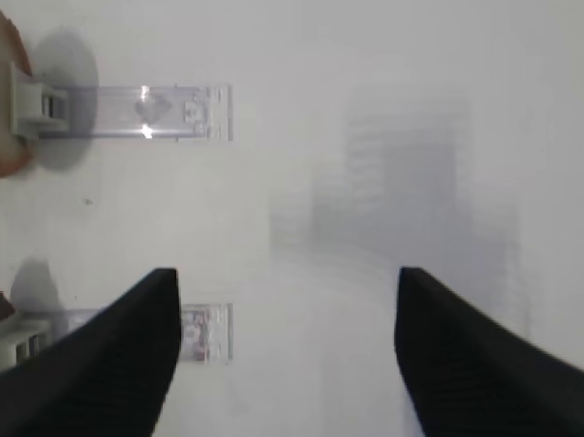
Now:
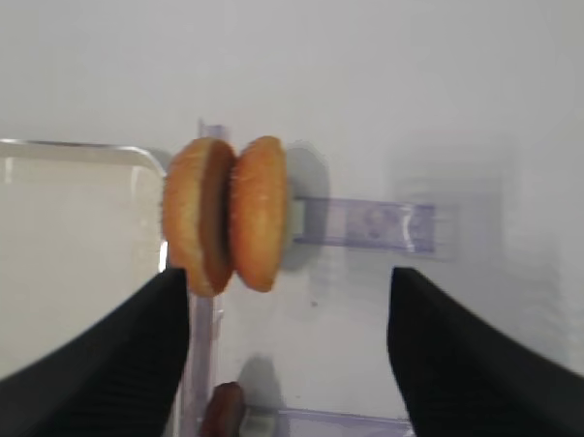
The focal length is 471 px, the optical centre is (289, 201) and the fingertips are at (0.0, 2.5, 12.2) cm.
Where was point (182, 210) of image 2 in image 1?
out of view
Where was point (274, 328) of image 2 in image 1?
[47, 230]
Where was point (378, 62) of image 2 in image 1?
out of view
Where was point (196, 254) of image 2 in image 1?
out of view
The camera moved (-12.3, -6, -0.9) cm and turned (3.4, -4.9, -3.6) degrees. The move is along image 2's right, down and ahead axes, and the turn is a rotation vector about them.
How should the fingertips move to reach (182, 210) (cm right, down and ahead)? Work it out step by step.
In image 1: out of view, so can't triangulate
Depth by eye ≈ 23.1 cm
Right of the camera = (x - centre x) × depth / focal length = (182 - 289) × 23.1 / 471 = -5.2 cm
Down from the camera = (y - centre y) × depth / focal length = (210 - 201) × 23.1 / 471 = 0.4 cm
From the fingertips = (right, down, depth) - fingertips = (-5.2, 0.4, 23.1) - (0.0, 2.5, 12.2) = (-5.2, -2.1, 10.9) cm
Is that point where the fingertips would close? no
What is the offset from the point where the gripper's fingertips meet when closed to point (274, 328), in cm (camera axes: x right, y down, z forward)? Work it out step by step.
In image 1: (47, 230)
Lens distortion: small
With the camera's turn undone = (47, 230) rotated by (-3.4, 4.9, 3.6) degrees = (93, 243)
Disparity in x = 93 - 274 = -181 px
Pixels from centre = 93 - 289 = -196 px
Depth = (focal length × move right - pixels from centre × move ahead) / disparity = (471 × (-12.3) - (-196) × (-0.9)) / (-181) = (-5793.3 - 176.4) / (-181) = -5969.7 / (-181) = 33.0 cm
Right of the camera = (x - centre x) × depth / focal length = (274 - 289) × 33.0 / 471 = -1.1 cm
Down from the camera = (y - centre y) × depth / focal length = (328 - 201) × 33.0 / 471 = 8.9 cm
From the fingertips = (right, down, depth) - fingertips = (-1.1, 8.9, 33.0) - (0.0, 2.5, 12.2) = (-1.1, 6.4, 20.8) cm
Is that point where the fingertips would close? no
